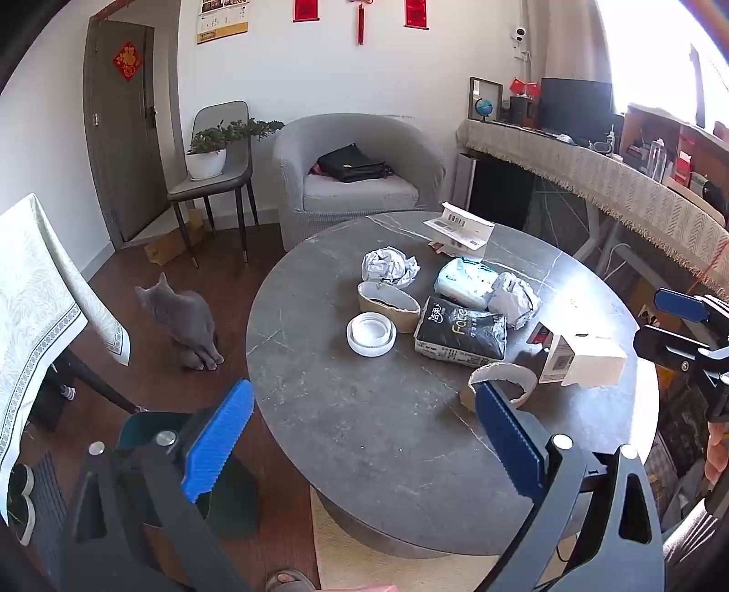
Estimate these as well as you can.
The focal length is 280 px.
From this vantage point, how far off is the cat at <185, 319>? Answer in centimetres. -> 66.4 centimetres
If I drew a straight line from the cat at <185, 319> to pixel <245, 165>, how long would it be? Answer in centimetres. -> 97.4 centimetres
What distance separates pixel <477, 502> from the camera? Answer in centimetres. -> 12.6 centimetres
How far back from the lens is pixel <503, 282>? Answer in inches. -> 9.4 inches
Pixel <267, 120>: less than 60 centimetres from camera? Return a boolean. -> false
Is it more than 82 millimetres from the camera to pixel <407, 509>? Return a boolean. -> true
